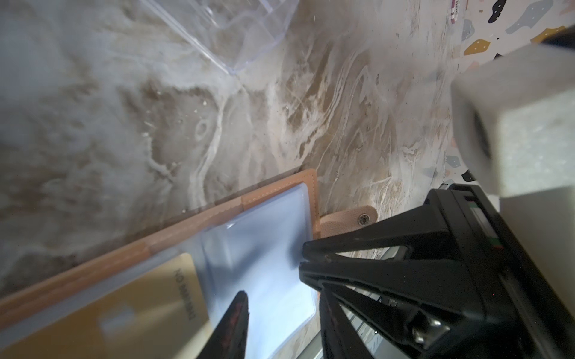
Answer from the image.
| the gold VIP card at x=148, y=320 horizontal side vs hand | left |
